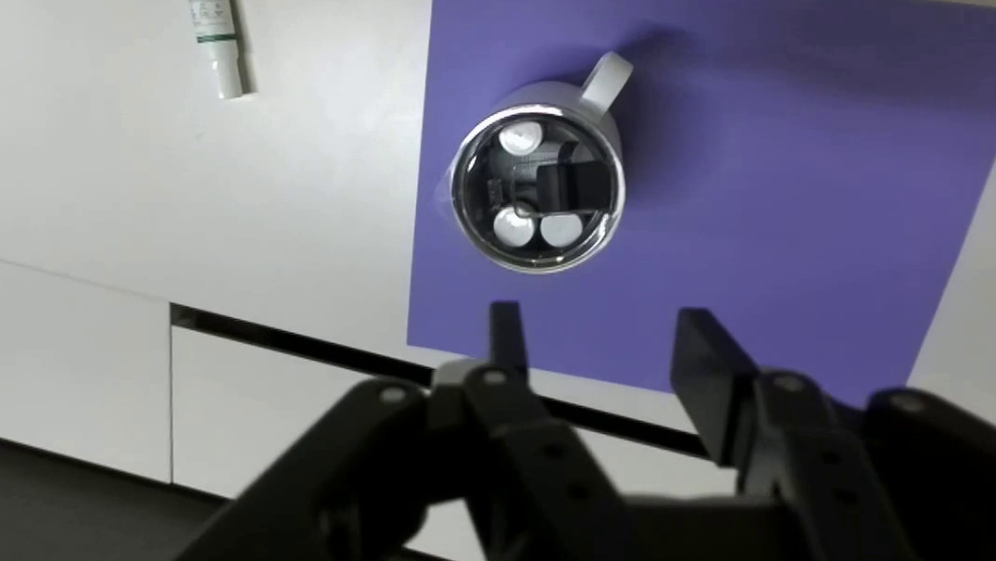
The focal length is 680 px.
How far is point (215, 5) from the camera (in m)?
0.41
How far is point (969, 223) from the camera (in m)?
0.40
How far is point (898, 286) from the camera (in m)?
0.42
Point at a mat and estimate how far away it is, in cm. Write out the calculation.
Position in the image: (789, 213)
Edges: (420, 155), (973, 215)
Span in the image = sqrt((973 - 420)^2 + (215 - 155)^2) = 556 px
True span: about 32.8 cm
Distance = focal length * true span / span in the image = 680 * 32.8 / 556 = 40.1 cm
